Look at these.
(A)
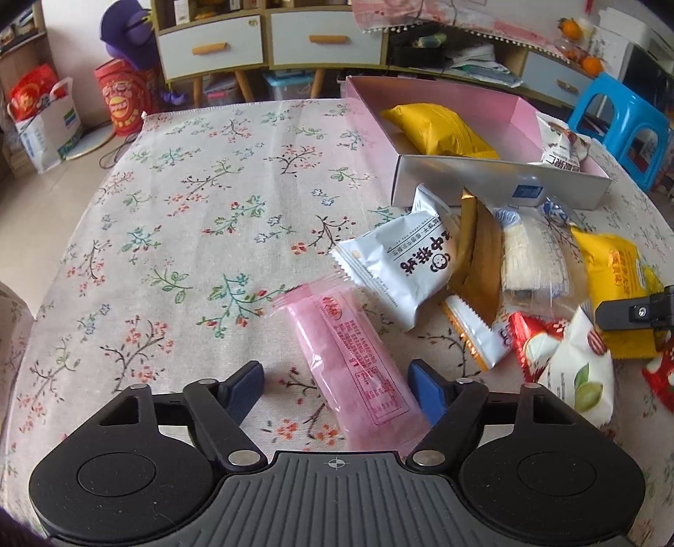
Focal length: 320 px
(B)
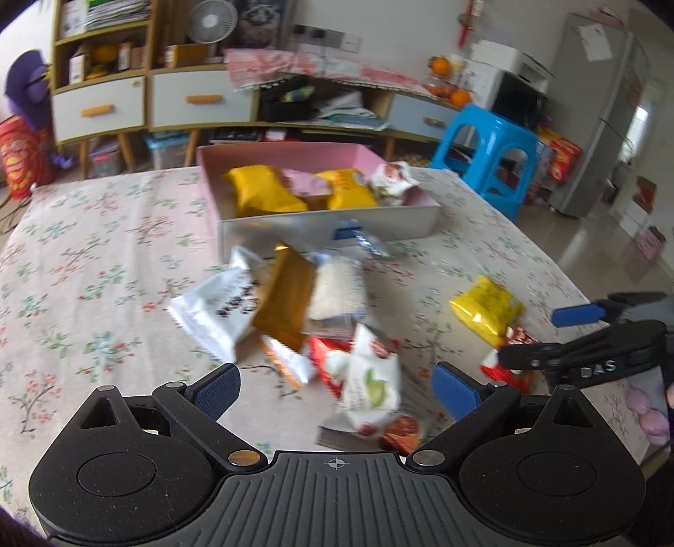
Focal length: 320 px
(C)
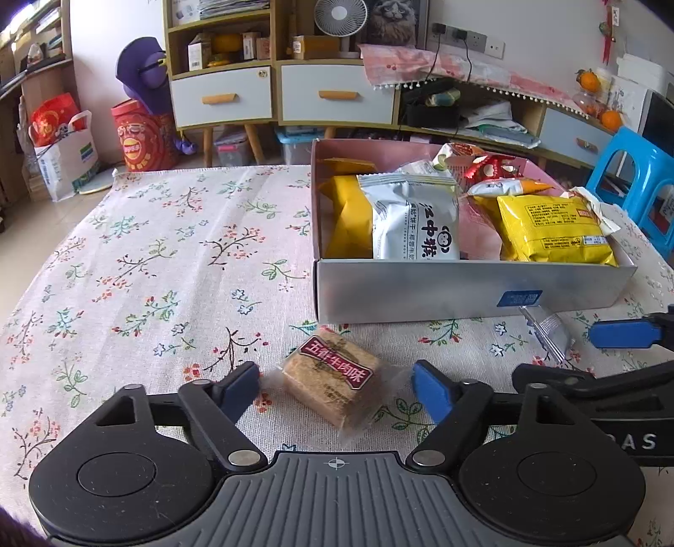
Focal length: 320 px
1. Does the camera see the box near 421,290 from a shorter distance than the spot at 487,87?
yes
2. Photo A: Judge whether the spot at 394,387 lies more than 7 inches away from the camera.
no
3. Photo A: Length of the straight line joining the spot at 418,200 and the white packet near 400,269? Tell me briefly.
Just about 2.1 inches.
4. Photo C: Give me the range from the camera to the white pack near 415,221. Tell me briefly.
6.5 inches.
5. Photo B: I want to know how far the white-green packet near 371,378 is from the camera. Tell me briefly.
6.4 inches.
